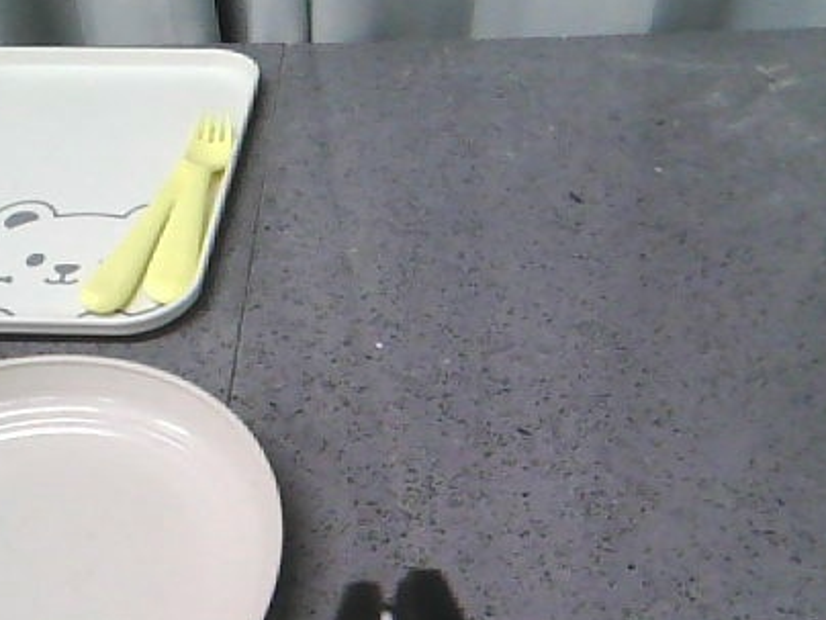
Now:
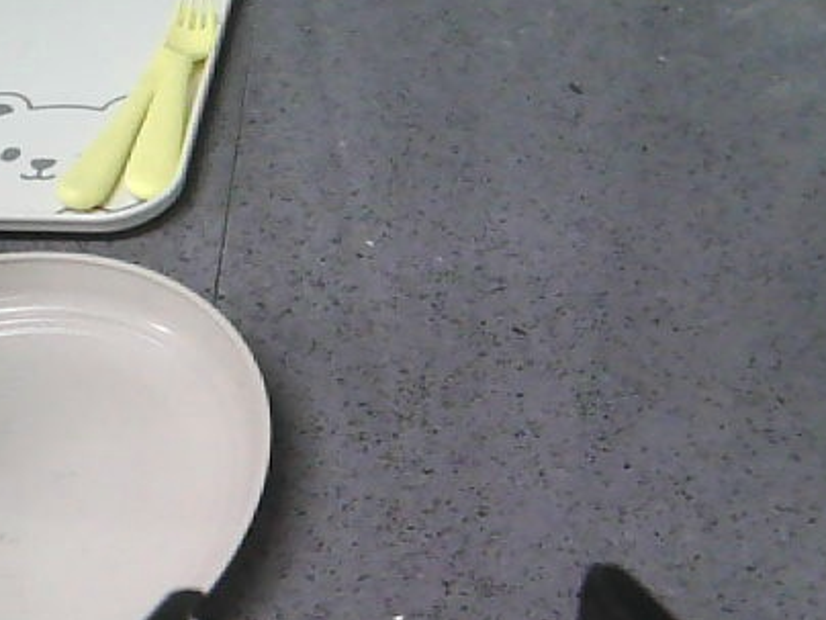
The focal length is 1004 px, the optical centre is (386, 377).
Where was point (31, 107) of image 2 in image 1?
[56, 214]
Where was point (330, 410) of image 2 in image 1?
[340, 509]
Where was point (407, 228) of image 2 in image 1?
[415, 331]
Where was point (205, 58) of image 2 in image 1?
[223, 169]
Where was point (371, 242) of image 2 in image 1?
[380, 344]
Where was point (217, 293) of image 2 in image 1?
[231, 394]
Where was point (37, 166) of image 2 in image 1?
[61, 271]
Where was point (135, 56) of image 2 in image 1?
[156, 166]
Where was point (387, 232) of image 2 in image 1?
[395, 334]
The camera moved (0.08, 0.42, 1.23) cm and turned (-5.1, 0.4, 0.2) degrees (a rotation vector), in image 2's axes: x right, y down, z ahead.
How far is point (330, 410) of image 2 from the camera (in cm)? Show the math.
In image 1: (340, 509)
Lens distortion: small
With the camera's turn undone = (340, 509) rotated by (5.1, -0.4, -0.2) degrees = (334, 419)
Parallax in y = 419 - 410 = 9 px, too small to triangulate
Estimated depth ≈ 37.2 cm
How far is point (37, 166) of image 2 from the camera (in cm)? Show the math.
In image 1: (61, 271)
Lens distortion: small
With the camera's turn undone = (61, 271) rotated by (5.1, -0.4, -0.2) degrees = (48, 180)
Parallax in y = 180 - 166 = 14 px
Pixels from centre = 180 - 377 = -197 px
Depth = (focal length * move down - pixels from centre * move ahead) / parallax = (1004 * 0.42 - (-197) * 1.23) / 14 = (421.68 - (-242.31)) / 14 = 663.99 / 14 = 47.4 cm
